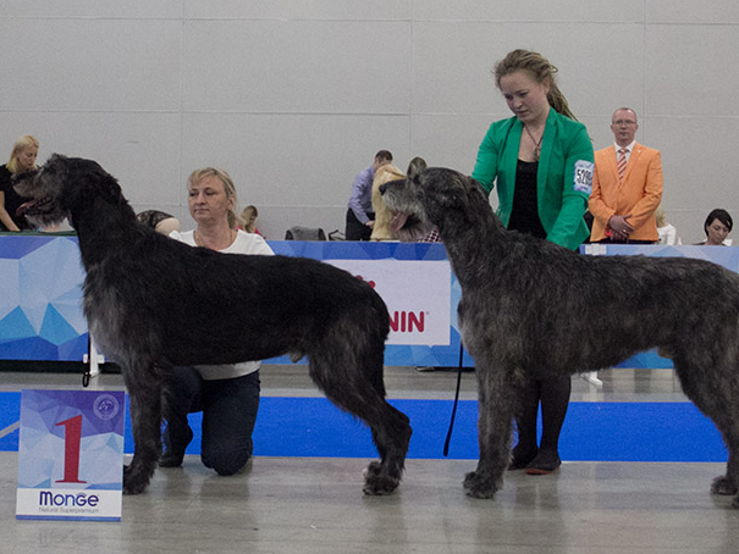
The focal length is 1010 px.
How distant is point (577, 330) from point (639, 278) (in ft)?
1.02

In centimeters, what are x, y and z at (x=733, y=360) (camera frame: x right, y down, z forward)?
(138, 32, 385)

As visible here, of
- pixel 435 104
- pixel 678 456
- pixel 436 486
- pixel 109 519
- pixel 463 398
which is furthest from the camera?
pixel 435 104

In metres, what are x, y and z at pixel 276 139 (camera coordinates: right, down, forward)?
(-1.10, -1.62, 11.87)

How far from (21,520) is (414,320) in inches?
166

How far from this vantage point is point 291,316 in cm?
389

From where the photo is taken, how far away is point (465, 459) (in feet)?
15.6

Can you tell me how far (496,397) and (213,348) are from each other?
3.60 feet

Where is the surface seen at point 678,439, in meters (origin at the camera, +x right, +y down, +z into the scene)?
(1.66, 0.88, 5.47)

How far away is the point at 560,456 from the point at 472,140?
7.41m

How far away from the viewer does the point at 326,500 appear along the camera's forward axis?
3885 millimetres

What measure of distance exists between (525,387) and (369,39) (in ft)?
27.8

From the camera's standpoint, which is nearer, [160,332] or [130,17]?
[160,332]

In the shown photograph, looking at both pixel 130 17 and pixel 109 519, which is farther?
pixel 130 17

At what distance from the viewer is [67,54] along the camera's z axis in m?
11.8

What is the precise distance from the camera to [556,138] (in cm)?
432

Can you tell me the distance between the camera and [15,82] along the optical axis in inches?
465

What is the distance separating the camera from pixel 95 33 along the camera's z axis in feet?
38.7

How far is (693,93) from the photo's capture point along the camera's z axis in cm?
1169

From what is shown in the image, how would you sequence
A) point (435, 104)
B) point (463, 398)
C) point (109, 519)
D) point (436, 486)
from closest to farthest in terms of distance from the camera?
point (109, 519) → point (436, 486) → point (463, 398) → point (435, 104)

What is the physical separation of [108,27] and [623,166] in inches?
274

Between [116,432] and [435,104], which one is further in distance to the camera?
[435,104]

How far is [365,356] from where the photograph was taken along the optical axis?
3.89 metres
